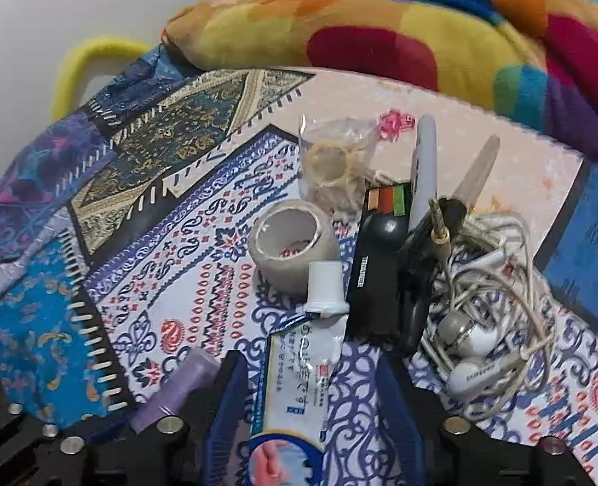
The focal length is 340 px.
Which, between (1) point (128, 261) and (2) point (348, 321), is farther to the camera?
(1) point (128, 261)

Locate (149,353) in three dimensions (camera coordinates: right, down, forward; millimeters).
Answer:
(-77, 54, 153)

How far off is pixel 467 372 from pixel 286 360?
0.237 ft

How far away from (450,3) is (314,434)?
1.285 feet

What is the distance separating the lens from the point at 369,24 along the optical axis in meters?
0.274

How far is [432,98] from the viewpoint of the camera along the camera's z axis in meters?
0.213

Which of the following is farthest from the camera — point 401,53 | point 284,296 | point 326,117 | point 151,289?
point 401,53

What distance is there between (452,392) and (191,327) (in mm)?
121

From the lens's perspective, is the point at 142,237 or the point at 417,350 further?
the point at 142,237

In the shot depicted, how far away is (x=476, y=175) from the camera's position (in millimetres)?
164

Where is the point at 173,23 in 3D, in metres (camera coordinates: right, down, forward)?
(-0.244, -0.436, 0.528)

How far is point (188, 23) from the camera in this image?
48.8 centimetres

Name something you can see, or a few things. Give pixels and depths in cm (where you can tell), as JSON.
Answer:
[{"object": "black case", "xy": [375, 286], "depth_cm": 13.5}, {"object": "white-capped tube", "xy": [298, 398], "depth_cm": 12.2}, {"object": "bedspread", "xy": [592, 442]}, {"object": "grey pen", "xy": [421, 172], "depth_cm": 14.9}, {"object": "bright multicoloured blanket", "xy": [427, 35], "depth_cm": 25.1}]

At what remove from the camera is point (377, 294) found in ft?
0.439

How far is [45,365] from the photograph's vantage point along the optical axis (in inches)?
6.67

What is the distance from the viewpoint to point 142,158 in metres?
0.283

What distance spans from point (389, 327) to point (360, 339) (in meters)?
0.013

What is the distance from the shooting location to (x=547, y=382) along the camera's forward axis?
0.317 ft
